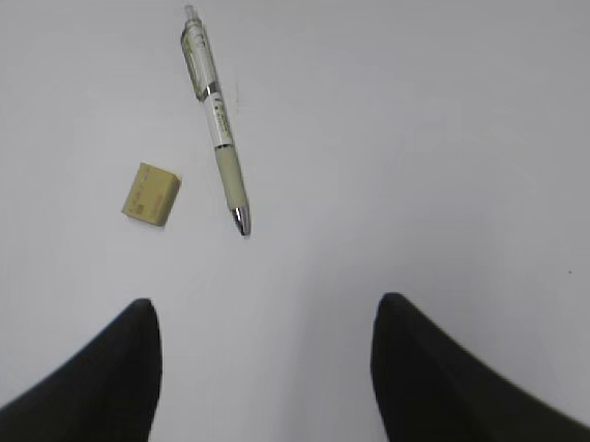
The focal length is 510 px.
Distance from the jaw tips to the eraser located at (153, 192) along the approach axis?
174 mm
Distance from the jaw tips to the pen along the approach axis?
229 mm
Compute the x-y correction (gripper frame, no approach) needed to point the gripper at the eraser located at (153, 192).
62 mm left, then 27 mm down
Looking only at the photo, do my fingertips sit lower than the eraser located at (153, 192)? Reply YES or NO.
YES
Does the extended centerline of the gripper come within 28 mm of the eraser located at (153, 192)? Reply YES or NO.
NO
